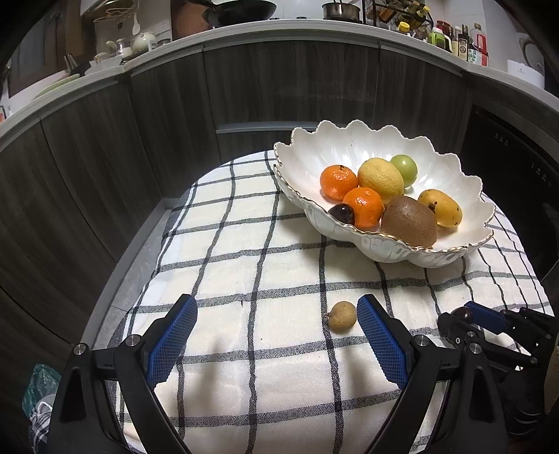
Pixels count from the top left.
Looking at pixel x=299, y=387 and pixel x=438, y=164, what sits nearer the lens is pixel x=299, y=387.
Looking at pixel x=257, y=194 and pixel x=131, y=214, what sits nearer the lens is pixel x=257, y=194.
Looking at pixel x=168, y=171 and pixel x=166, y=100, what sits nearer the lens is pixel x=166, y=100.
Measured from the camera, pixel x=191, y=405 is 113 mm away.
Pixel x=191, y=405 and pixel x=168, y=171 sit about 1017 mm from each other.
